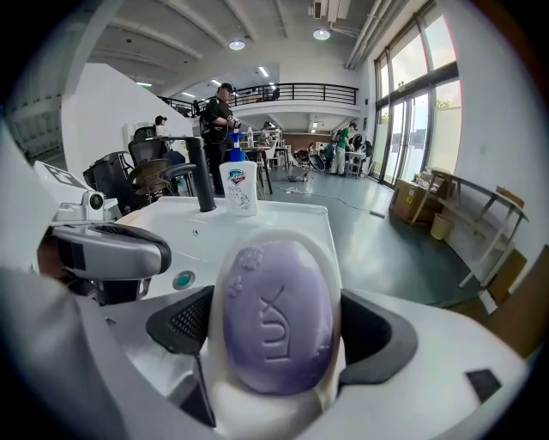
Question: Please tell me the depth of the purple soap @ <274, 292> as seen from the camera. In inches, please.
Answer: ~2.7 inches.

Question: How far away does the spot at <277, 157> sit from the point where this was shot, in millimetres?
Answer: ~4364 millimetres.

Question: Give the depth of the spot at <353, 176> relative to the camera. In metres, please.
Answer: ~3.542 metres.

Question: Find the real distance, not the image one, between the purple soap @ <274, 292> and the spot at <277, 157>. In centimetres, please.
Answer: ~496.4 centimetres.

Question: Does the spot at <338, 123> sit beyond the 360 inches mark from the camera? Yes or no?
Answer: No.

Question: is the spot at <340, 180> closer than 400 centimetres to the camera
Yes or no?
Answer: Yes.

